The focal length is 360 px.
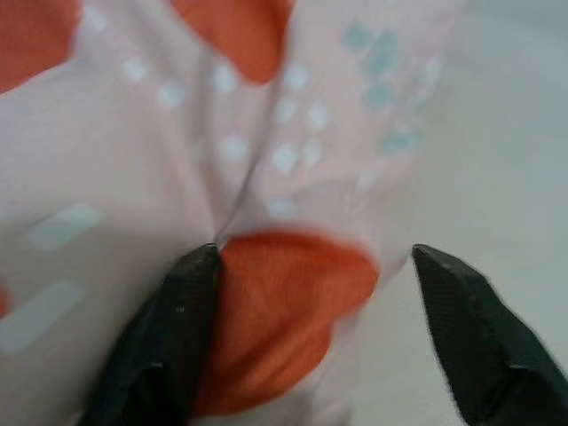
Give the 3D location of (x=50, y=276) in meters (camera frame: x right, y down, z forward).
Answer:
(-0.047, 0.014, 0.072)

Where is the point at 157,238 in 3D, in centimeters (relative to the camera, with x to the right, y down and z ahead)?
(-3.3, 0.8, 9.5)

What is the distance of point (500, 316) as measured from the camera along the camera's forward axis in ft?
0.241

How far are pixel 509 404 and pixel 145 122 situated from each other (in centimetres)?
10.0

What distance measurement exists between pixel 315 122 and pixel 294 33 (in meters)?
0.027

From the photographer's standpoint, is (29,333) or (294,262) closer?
(29,333)

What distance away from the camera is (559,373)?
0.063 m

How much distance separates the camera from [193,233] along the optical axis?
0.104 meters

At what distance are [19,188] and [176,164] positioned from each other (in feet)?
0.113

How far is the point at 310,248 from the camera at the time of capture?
3.73 inches

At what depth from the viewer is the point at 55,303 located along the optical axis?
7.1cm

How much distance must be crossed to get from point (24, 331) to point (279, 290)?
0.052 meters

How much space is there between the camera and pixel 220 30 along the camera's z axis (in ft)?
0.309

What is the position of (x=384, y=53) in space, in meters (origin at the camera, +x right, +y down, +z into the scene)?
(0.035, -0.053, 0.122)

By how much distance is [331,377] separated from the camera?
10.0 cm

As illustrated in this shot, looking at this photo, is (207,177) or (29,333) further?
(207,177)

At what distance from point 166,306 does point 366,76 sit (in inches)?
3.65

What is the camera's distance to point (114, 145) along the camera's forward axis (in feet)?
0.270

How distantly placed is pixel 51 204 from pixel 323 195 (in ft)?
0.219

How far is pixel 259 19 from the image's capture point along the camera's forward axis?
3.85 inches

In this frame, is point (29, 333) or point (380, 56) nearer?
point (29, 333)
